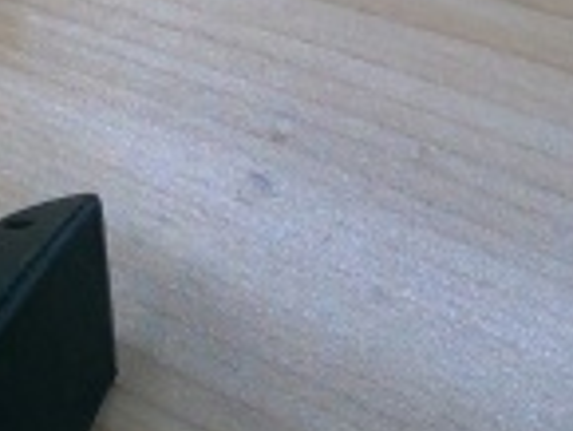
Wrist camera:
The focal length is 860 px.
Query: Distance of the point at (480, 409) from the lens? Use a full sentence.
Result: The range from the camera to the point at (480, 409) is 99 millimetres.
Query: Using depth, how far is the point at (270, 183) from the point at (389, 397)? Use a full sentence.
Result: distance from the point at (270, 183) to the point at (389, 397) is roughly 33 millimetres
Query: Estimate the true distance between the point at (397, 389) and the point at (480, 409). Use a full sentence.
Result: The direct distance between the point at (397, 389) and the point at (480, 409) works out to 10 millimetres.
Query: Depth of the point at (302, 164) from the viewer? Use a full sentence.
Result: The distance from the camera to the point at (302, 164) is 117 millimetres.
Query: Estimate, in the real 3D scene, the distance from the point at (144, 338) to the point at (302, 164). Use a full sentence.
Result: The estimated distance from the point at (302, 164) to the point at (144, 338) is 31 millimetres.
Query: What's the depth to the point at (270, 183)? Use a full sentence.
Result: Measured from the camera, the point at (270, 183) is 116 millimetres away.
Query: What's the depth of the point at (503, 413) in this frame? Use a full sentence.
Result: In camera coordinates, the point at (503, 413) has a depth of 99 millimetres.
Query: camera to the point at (389, 397) distance pls
Use a full sentence.
Result: In camera coordinates, the point at (389, 397) has a depth of 101 millimetres.
